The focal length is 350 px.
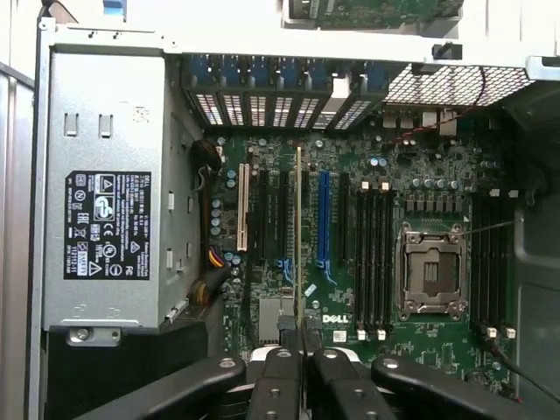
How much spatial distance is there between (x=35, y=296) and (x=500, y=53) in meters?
0.316

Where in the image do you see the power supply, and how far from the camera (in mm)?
[106,227], 203 mm

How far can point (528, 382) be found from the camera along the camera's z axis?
0.346 meters

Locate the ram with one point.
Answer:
[299, 227]

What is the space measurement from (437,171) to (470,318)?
0.159 meters

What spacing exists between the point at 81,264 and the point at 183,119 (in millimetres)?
126

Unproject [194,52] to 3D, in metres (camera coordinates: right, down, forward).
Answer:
(-0.050, -0.096, 0.203)

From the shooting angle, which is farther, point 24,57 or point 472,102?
point 24,57

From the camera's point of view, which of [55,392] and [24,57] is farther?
[24,57]

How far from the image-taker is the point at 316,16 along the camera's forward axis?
1.101ft

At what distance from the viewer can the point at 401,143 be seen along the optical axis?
36.0 cm

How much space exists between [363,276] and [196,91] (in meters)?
0.237

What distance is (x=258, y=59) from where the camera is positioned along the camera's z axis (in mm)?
227

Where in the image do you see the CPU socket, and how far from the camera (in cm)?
[429, 272], 35.9 cm

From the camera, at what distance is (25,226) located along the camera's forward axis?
0.353 m

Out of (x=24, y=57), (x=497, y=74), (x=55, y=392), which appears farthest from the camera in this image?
(x=24, y=57)

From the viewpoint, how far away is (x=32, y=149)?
20.0 cm

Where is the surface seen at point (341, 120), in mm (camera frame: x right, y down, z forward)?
(58, -87, 320)

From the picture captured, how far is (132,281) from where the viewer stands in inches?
8.02

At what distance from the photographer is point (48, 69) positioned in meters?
0.200
